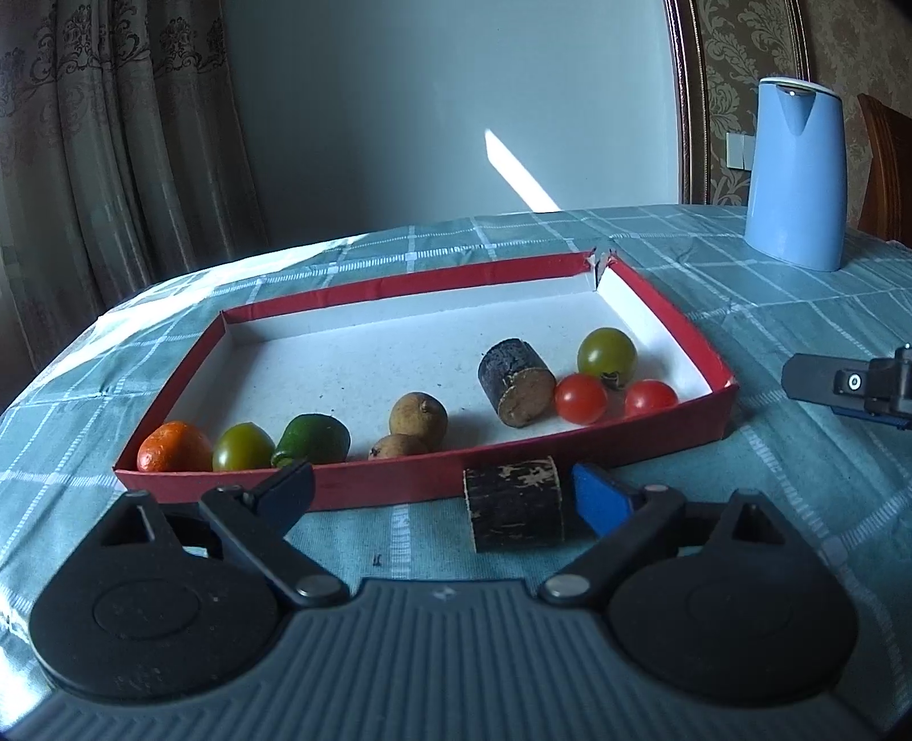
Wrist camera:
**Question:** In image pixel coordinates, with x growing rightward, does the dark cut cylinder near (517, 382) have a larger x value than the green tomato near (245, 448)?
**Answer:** Yes

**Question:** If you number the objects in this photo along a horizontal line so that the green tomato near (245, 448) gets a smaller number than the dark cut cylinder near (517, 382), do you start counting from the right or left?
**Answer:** Left

